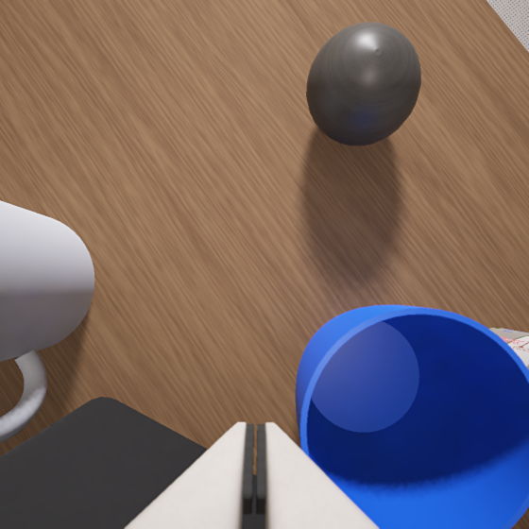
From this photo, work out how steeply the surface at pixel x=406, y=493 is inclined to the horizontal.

87°

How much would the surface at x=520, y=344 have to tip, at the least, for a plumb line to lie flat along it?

0°

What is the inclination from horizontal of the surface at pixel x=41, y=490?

90°

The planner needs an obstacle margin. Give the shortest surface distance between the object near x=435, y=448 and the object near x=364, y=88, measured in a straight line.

0.084 meters

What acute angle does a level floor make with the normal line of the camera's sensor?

86°

